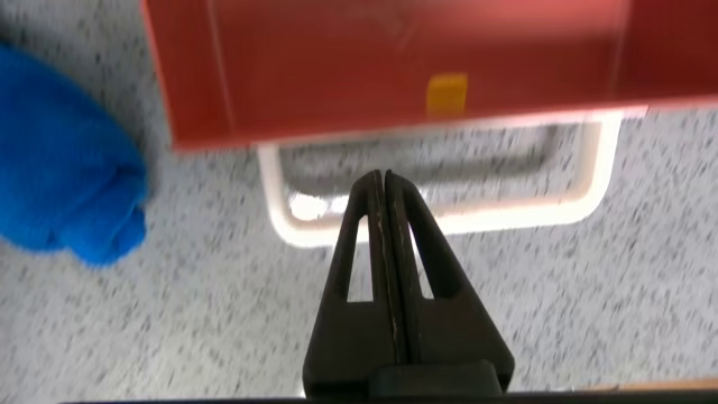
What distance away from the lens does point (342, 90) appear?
0.570ft

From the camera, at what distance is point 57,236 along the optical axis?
0.447ft

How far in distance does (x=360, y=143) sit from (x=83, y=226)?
12.2cm

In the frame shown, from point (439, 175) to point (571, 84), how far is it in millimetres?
78

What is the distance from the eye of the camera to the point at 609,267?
0.713ft

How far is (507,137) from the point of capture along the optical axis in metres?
0.19

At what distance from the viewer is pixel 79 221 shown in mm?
134

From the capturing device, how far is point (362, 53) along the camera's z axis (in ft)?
0.55

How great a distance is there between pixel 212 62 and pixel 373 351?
0.15 metres

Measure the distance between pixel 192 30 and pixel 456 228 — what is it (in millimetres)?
156

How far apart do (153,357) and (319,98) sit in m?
0.18

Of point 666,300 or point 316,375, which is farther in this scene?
point 666,300

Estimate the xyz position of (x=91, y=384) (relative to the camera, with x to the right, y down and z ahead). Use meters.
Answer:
(-0.162, 0.114, 0.223)

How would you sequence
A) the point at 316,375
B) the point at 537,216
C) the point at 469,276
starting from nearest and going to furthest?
the point at 316,375, the point at 537,216, the point at 469,276

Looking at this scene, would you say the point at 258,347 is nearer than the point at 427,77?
No

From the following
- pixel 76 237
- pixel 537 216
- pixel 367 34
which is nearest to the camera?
pixel 76 237

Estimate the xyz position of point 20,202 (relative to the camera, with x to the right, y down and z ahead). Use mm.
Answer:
(-116, 1, 125)

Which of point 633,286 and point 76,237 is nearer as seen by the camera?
point 76,237

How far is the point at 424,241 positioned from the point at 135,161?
133mm

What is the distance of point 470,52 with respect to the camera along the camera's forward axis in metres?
0.17

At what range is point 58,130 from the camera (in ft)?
0.43

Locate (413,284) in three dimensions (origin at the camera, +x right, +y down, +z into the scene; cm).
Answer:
(1.4, 1.9, 8.0)

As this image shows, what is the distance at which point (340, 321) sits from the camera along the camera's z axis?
74mm
